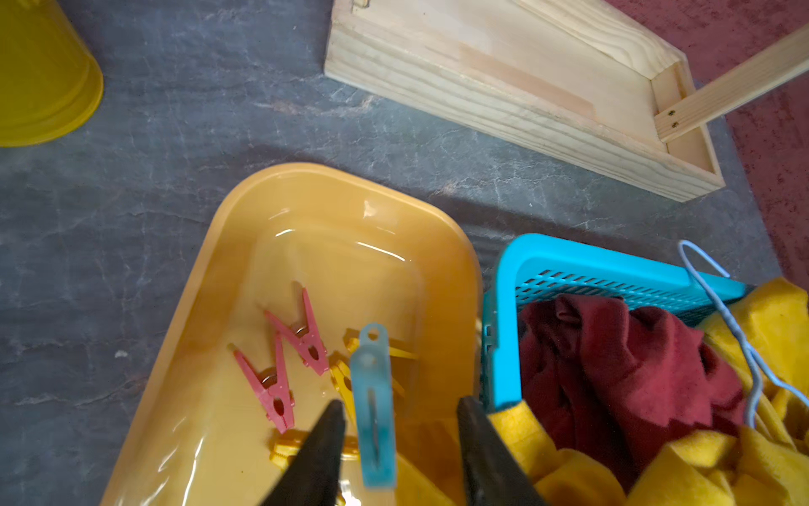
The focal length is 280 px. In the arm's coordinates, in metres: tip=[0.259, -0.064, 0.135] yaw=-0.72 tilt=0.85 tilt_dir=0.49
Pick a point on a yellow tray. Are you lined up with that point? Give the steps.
Yellow tray: pixel (350, 205)
Where the gripper would land if lowered vertically: (338, 379)
Gap right in the image ≈ -0.006 m (measured in the arm's xy plane; from this camera angle, the point appears right of the landing spot)
Gap up in the image ≈ 0.105 m
Image right, in the arm's axes = (cos(yaw), sin(yaw)) = (cos(-0.72), sin(-0.72)) = (0.752, -0.659)
Image up, in the arm's axes = (-sin(yaw), cos(yaw)) = (0.659, 0.752)
Move = gap right · image right + gap up · image up = -0.006 · (0.752, -0.659) + 0.105 · (0.659, 0.752) = (0.065, 0.083) m
Target = tip + move = (0.259, -0.064) + (0.065, 0.083) = (0.324, 0.019) m
Length of the move = √(0.065² + 0.083²) = 0.105 m
Lined up (within 0.02 m)? 0.105 ≥ 0.02, so no
